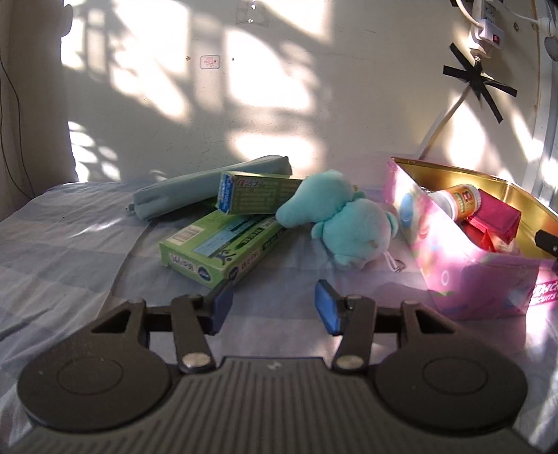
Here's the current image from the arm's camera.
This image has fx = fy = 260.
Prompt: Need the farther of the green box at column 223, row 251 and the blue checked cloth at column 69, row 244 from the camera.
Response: The blue checked cloth, by depth.

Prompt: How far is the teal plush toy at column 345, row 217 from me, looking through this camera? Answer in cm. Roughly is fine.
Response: Its depth is about 24 centimetres.

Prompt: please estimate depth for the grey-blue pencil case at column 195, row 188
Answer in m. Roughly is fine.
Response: Approximately 0.30 metres.

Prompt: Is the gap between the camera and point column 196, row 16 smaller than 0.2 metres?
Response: No

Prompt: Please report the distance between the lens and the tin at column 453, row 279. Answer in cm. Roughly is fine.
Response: Roughly 17 centimetres.

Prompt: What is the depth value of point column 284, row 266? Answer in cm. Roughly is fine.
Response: It's roughly 25 centimetres from the lens.

